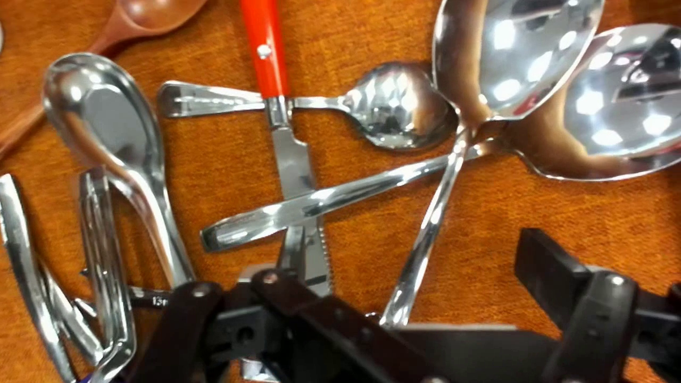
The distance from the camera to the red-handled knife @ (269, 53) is 167 mm.
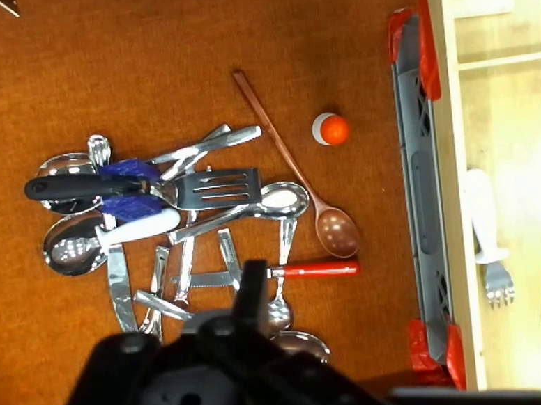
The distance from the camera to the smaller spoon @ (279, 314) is 585 mm.
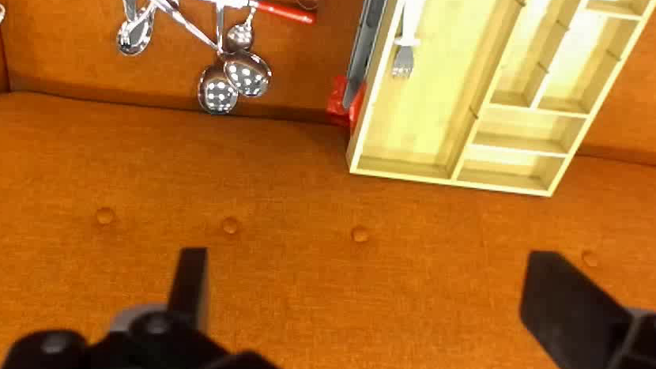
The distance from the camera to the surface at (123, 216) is 737 mm.
